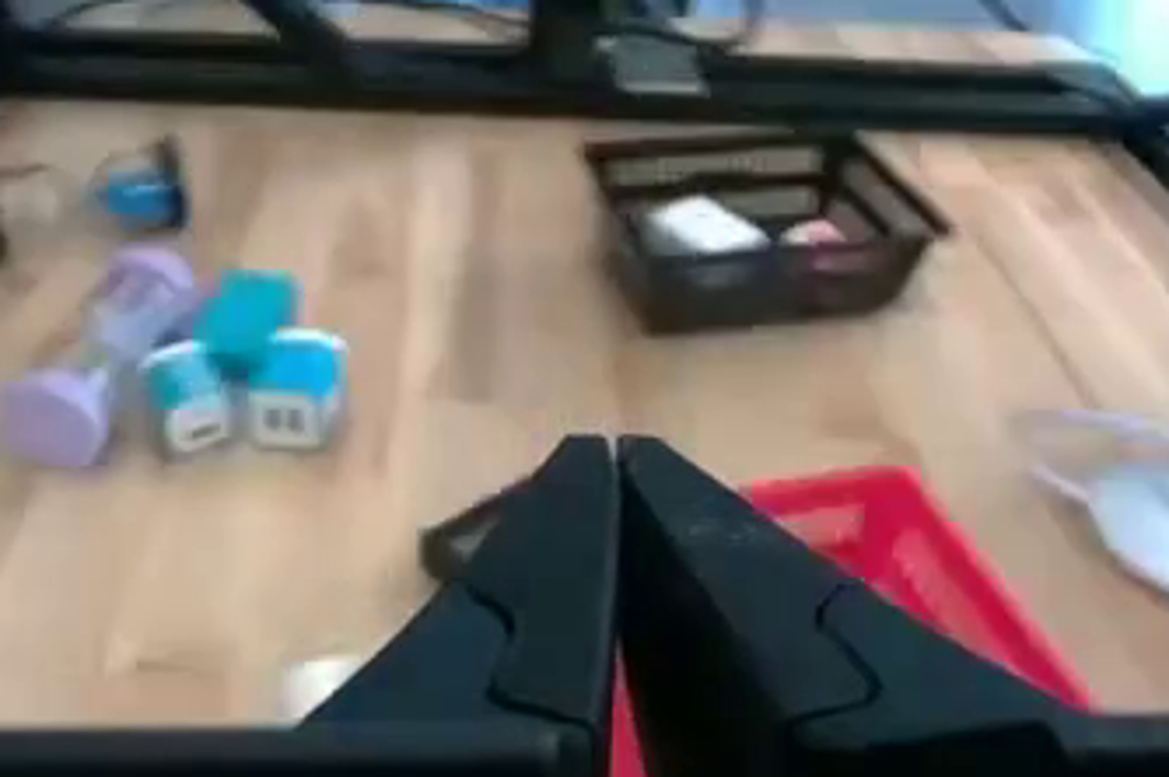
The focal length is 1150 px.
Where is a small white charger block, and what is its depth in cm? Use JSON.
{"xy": [694, 225], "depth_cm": 56.4}
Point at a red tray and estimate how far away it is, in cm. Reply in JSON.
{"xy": [859, 516], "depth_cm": 38.4}
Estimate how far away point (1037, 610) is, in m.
0.41
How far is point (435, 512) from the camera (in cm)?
44.0
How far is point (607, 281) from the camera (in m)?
0.57
